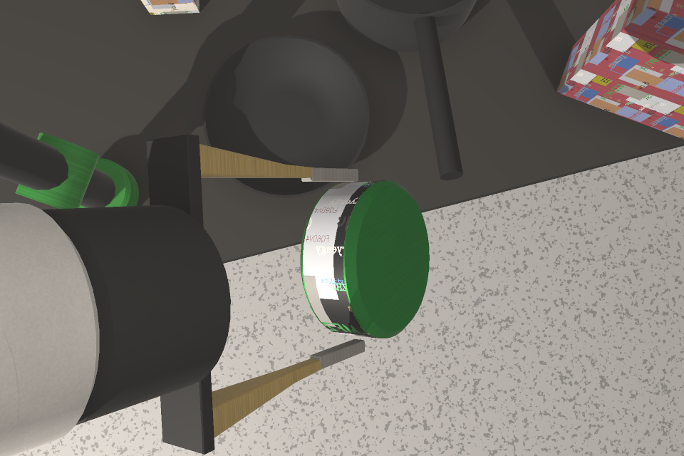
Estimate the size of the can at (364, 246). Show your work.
True size ≈ 8.0 cm
Edge pixels: (364, 182), (364, 336)
Size in pixels = 336 - 182 = 154 px
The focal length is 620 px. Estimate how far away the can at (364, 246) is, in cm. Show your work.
Distance = focal length · true size / size in pixels = 620 · 8.0 / 154 = 32.2 cm
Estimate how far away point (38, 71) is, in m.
0.71
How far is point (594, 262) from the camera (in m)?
1.43
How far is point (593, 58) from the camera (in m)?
0.60
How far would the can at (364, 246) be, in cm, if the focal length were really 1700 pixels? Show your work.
Distance = focal length · true size / size in pixels = 1700 · 8.0 / 154 = 88.3 cm
